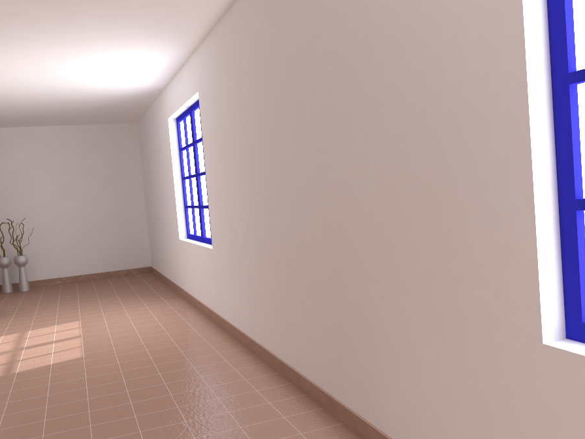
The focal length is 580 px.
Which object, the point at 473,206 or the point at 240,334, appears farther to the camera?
the point at 240,334

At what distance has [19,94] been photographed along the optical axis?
649cm

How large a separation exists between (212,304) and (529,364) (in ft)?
13.7

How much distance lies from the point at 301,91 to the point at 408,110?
1.01 metres

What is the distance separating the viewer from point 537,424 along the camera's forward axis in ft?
5.41

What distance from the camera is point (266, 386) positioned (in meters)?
3.56

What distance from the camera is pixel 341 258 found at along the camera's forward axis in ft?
9.07

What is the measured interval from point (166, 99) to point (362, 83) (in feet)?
15.9

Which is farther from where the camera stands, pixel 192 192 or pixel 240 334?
pixel 192 192

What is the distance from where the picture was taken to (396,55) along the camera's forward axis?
2149 mm

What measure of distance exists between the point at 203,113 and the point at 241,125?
116 cm

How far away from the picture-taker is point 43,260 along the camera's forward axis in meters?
9.15

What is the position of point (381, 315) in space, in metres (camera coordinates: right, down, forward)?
(0.38, 0.41, 2.45)

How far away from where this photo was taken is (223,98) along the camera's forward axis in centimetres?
446

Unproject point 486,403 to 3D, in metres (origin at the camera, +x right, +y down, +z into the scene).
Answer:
(0.62, 0.59, 1.85)

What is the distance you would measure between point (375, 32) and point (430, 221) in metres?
0.79

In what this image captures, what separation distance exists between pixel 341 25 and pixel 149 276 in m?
7.32

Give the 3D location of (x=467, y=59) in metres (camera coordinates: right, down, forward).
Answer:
(0.54, -0.49, 1.78)

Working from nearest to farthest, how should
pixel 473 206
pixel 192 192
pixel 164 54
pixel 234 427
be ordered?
pixel 473 206, pixel 234 427, pixel 164 54, pixel 192 192

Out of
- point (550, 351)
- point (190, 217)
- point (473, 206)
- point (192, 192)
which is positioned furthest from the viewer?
point (190, 217)

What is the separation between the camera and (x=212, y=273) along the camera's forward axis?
5417 mm

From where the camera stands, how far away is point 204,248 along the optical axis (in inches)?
223

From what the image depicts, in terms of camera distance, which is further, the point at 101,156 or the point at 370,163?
the point at 101,156
